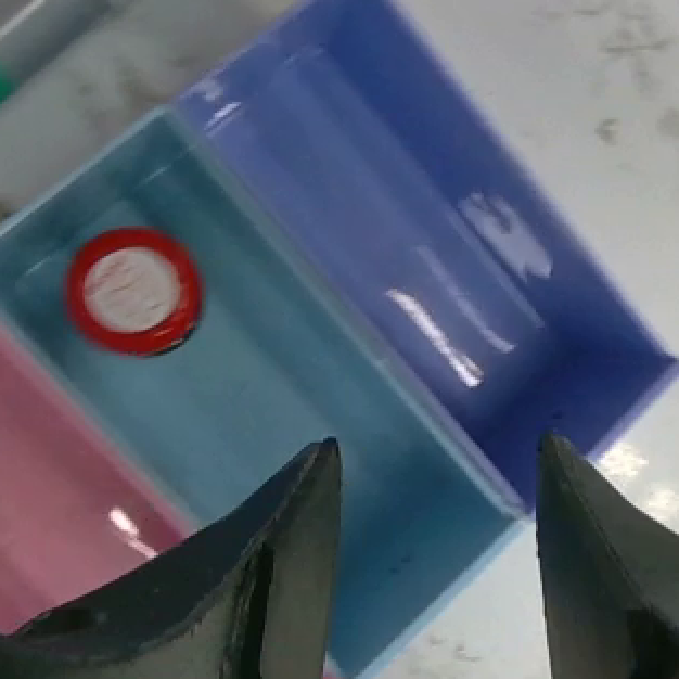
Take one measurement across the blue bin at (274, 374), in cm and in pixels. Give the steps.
True size ≈ 16.8 cm
Edges: (61, 189), (445, 599)
Size in pixels = √((445 - 61)² + (599 - 189)²) = 562 px
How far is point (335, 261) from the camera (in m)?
0.324
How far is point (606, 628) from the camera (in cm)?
8.4
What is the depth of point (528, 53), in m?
0.345
